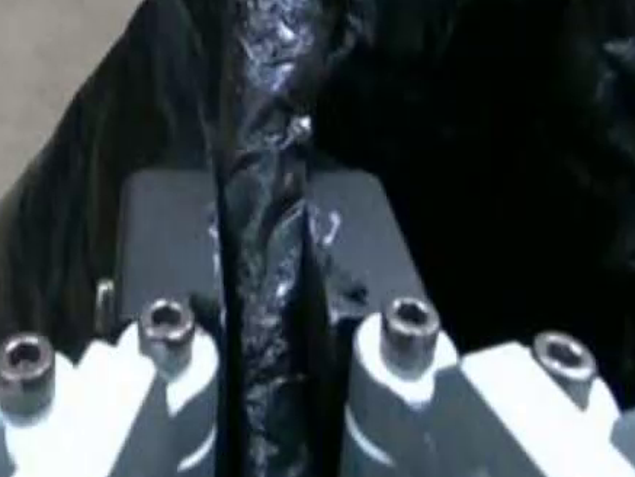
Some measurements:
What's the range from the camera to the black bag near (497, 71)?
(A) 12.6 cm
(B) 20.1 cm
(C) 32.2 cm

(B) 20.1 cm

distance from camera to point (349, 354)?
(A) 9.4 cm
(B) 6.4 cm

(A) 9.4 cm

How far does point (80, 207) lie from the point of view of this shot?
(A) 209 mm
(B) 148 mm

(B) 148 mm

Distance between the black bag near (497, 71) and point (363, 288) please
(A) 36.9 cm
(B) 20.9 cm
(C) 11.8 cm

(C) 11.8 cm

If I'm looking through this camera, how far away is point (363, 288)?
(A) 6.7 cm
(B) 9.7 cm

(B) 9.7 cm

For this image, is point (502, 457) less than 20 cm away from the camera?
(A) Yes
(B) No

(A) Yes

